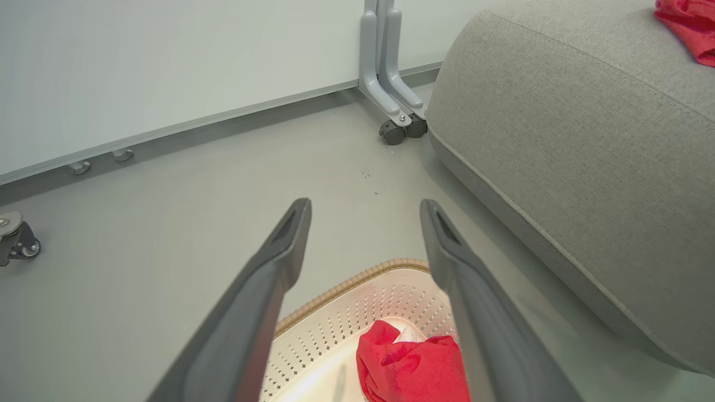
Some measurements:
pixel x=466, y=38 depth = 17 inches
the red clothing at x=413, y=369 camera distance = 11 inches
pixel x=334, y=358 camera depth = 14 inches
camera depth of pixel x=150, y=57 = 18 inches
distance to pixel x=491, y=205 minus distance to pixel x=632, y=105 = 8 inches
which farther pixel x=443, y=302 or pixel x=125, y=302 = pixel x=125, y=302
pixel x=443, y=302 → the red clothing at x=413, y=369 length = 3 inches
